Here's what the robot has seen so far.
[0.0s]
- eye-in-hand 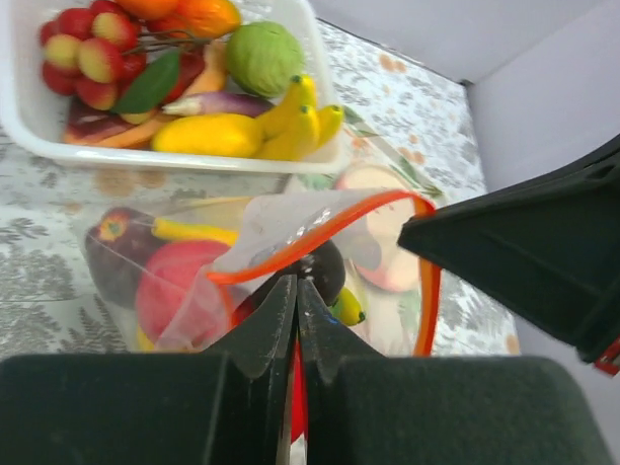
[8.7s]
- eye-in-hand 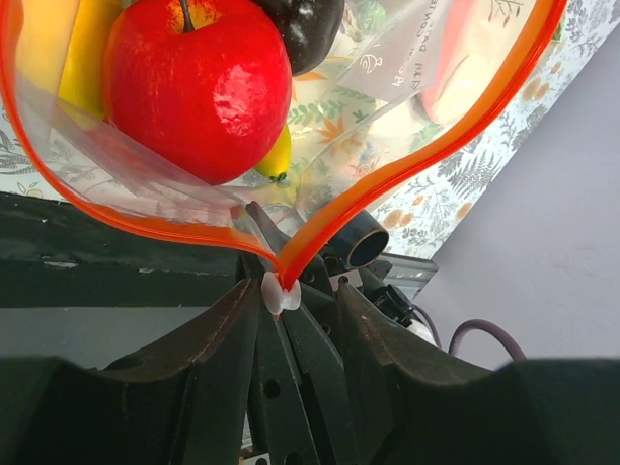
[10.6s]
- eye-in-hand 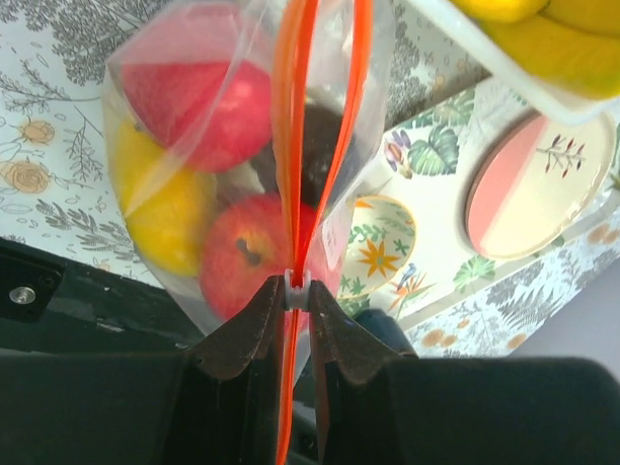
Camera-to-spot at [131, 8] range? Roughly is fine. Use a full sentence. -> From the viewpoint of this photo, the spot at [131, 8] is 268 mm away.
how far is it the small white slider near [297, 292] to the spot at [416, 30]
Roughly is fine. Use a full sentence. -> The distance separating the small white slider near [297, 292] and the spot at [416, 30] is roughly 301 mm.
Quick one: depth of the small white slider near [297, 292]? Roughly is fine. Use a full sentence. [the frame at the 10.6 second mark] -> Along the camera's viewing axis, the small white slider near [297, 292] is 137 mm out.
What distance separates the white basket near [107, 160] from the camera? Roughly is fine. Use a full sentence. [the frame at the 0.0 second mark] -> The white basket near [107, 160] appears at a camera distance of 328 mm.
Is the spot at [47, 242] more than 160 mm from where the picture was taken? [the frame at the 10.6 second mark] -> yes
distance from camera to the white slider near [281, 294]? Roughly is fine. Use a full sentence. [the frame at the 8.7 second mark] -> The distance between the lens and the white slider near [281, 294] is 153 mm.
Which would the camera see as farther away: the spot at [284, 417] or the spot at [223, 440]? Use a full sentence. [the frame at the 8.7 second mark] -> In terms of distance to the camera, between the spot at [284, 417] and the spot at [223, 440] the larger belongs to the spot at [284, 417].
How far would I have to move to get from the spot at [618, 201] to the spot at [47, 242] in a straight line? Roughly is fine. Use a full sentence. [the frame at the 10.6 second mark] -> The segment joining the spot at [618, 201] and the spot at [47, 242] has a length of 704 mm.
